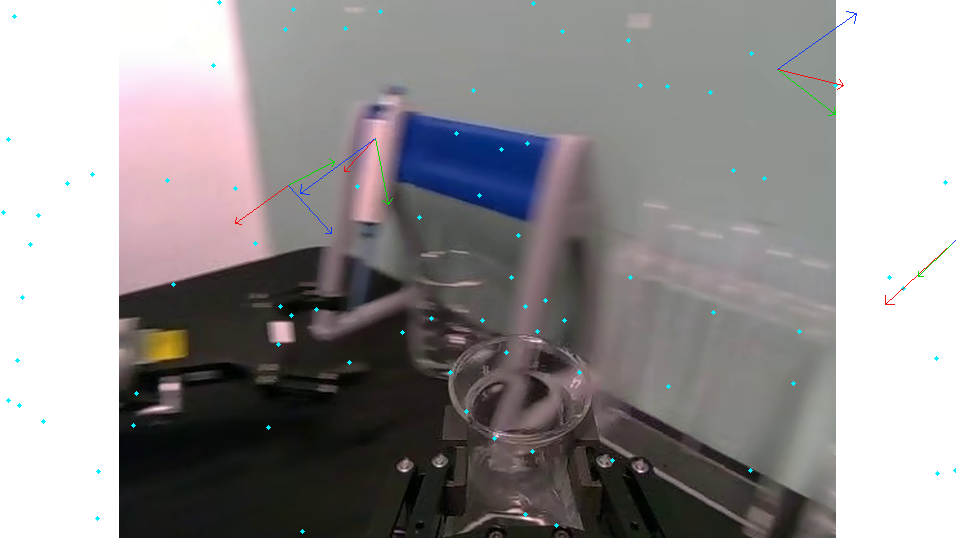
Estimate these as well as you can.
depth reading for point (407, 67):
621 millimetres
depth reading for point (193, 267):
985 millimetres
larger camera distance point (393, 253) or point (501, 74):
point (393, 253)
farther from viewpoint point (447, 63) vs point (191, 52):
point (191, 52)
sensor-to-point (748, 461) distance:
439 millimetres
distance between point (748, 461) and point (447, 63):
503 millimetres
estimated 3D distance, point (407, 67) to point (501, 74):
157 millimetres
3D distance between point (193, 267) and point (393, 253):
476 millimetres
